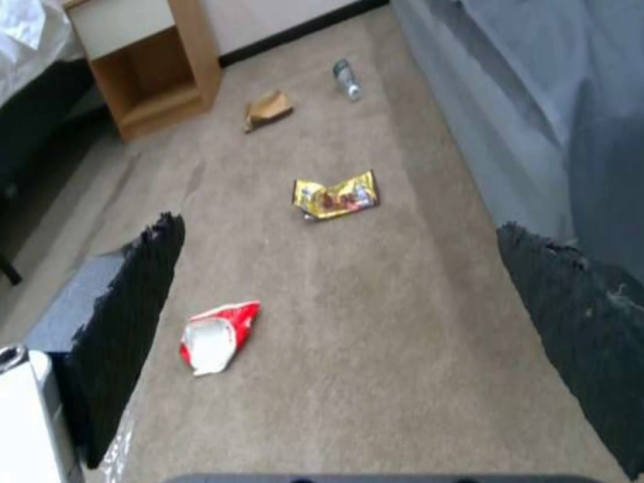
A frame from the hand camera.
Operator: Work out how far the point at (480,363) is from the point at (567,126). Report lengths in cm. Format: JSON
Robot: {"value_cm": 30.2}
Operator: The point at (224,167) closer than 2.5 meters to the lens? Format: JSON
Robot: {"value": true}
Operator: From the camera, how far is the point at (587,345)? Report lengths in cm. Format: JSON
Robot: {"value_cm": 8.7}
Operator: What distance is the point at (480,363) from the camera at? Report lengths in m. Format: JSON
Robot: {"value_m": 0.566}
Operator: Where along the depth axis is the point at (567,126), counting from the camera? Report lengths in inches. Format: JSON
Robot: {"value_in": 14.0}
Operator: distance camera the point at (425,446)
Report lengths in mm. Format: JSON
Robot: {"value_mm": 516}
